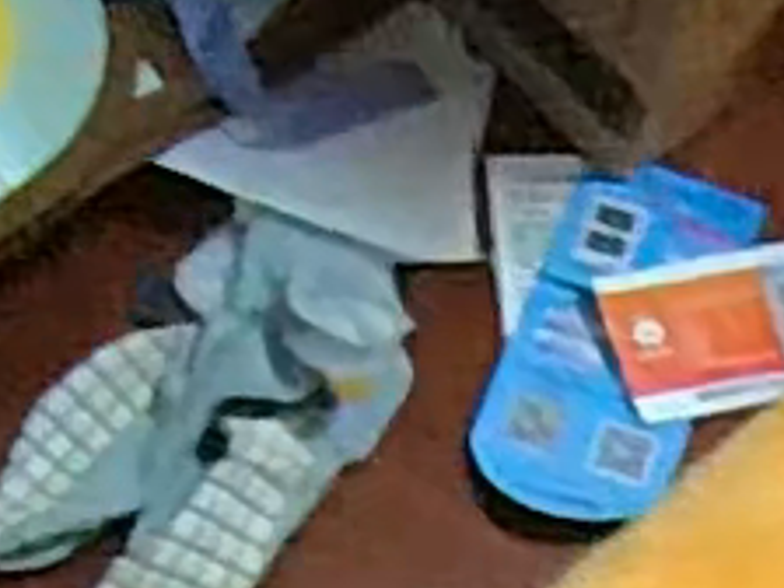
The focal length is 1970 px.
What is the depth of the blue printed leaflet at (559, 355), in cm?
62.0
